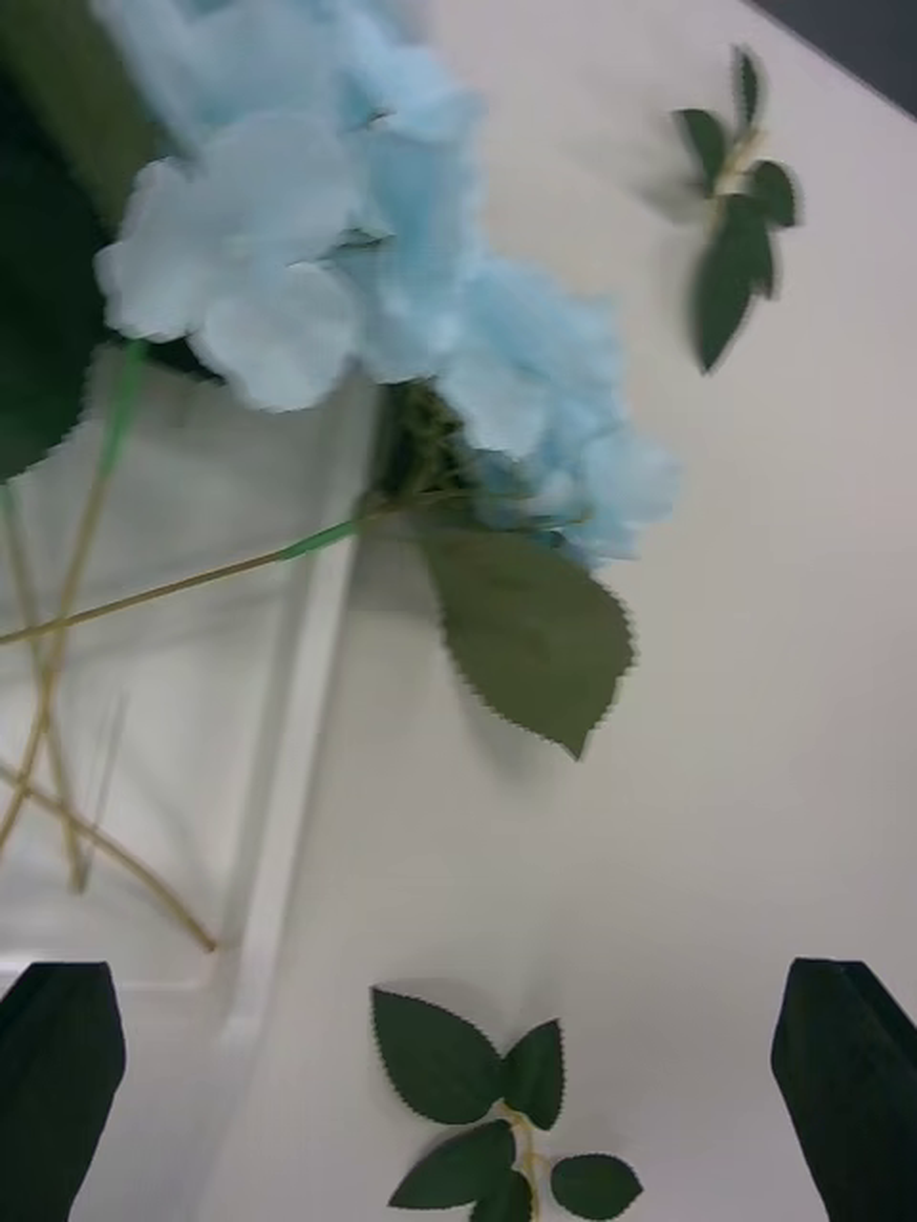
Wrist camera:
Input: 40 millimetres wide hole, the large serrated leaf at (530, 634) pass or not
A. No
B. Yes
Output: A. No
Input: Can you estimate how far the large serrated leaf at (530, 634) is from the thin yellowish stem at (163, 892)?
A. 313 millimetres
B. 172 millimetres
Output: B. 172 millimetres
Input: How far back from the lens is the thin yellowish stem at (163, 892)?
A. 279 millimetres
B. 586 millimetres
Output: A. 279 millimetres
